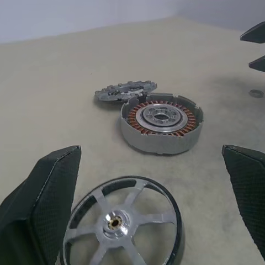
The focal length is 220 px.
**Question:** Distance, pixel [216, 96] to the spoked rotor near [122, 224]?
**Answer:** 24.7 centimetres.

**Question:** The spoked rotor near [122, 224] is how far from the camera?
**Answer:** 14.8 centimetres.

**Question:** Let me know the depth of pixel [216, 96].
**Answer:** 32.2 centimetres.

**Question:** Depth of pixel [173, 207] from the viewer?
**Answer:** 16.1 centimetres.

